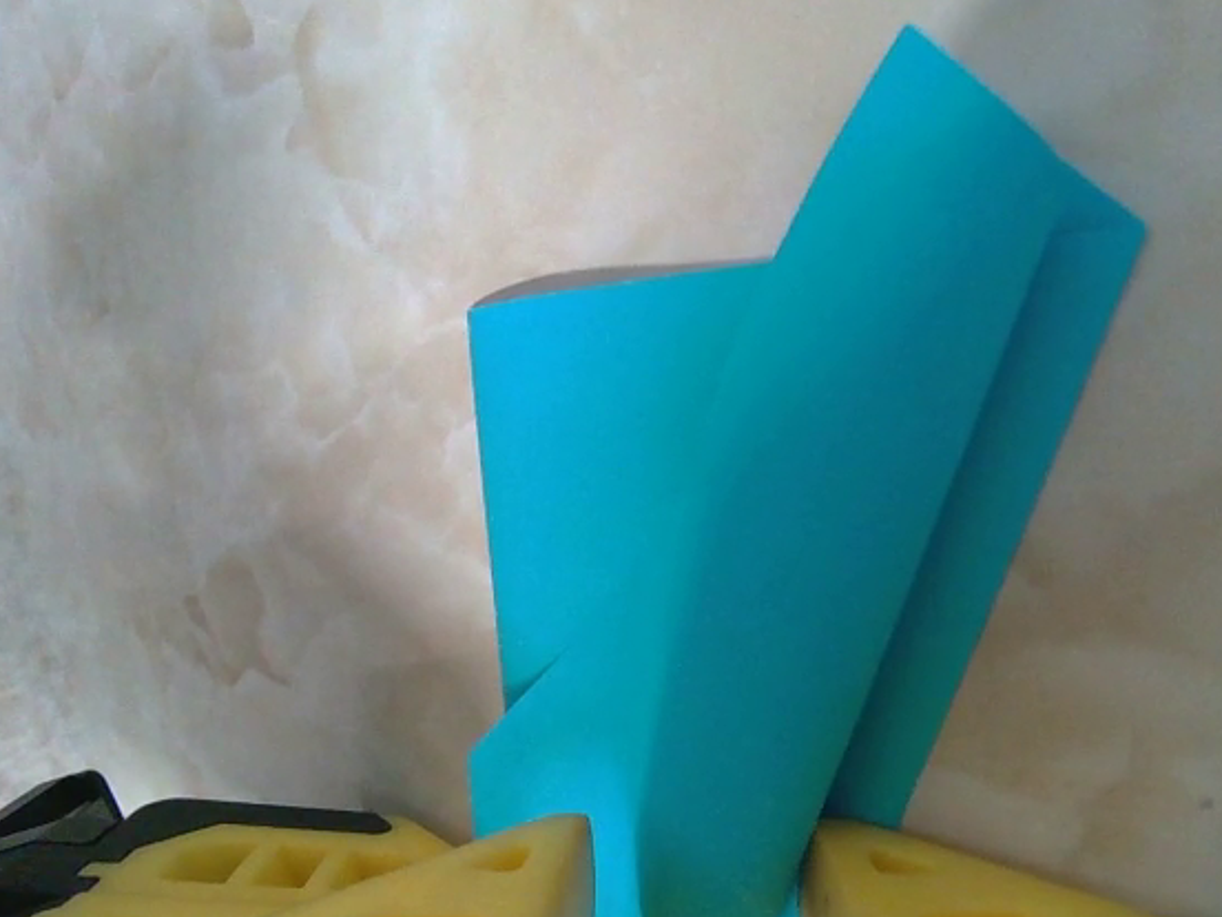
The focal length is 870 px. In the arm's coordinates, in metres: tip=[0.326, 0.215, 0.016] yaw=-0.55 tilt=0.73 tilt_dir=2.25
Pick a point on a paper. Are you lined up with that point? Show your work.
Paper: at (769, 545)
Spot straight below the gripper: (707, 859)
Gap right in the picture ~ 0.009 m
Gap up in the picture ~ 0.036 m
Picture right, in the arm's axes = (cos(yaw), sin(yaw)) = (cos(-0.55), sin(-0.55)) = (0.853, -0.523)
Picture up, in the arm's axes = (-sin(yaw), cos(yaw)) = (0.523, 0.853)
Move = gap right * picture right + gap up * picture up = 0.009 * (0.853, -0.523) + 0.036 * (0.523, 0.853) = (0.027, 0.026) m
Target = tip + move = (0.326, 0.215) + (0.027, 0.026) = (0.353, 0.241) m
Distance to move = sqrt(0.027**2 + 0.026**2) = 0.037 m
Lined up (within 0.02 m)? 0.037 >= 0.02, so no
